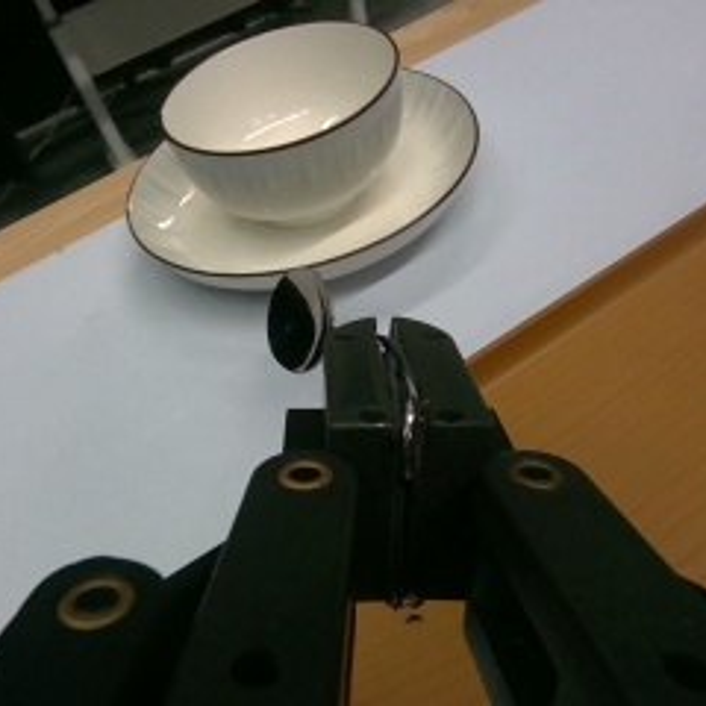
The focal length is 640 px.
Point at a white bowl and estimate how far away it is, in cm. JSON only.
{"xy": [283, 113], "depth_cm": 34.0}
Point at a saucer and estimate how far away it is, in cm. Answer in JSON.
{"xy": [233, 254], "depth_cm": 31.7}
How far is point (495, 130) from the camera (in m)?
0.355
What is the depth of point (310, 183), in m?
0.274
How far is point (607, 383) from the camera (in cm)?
23.1
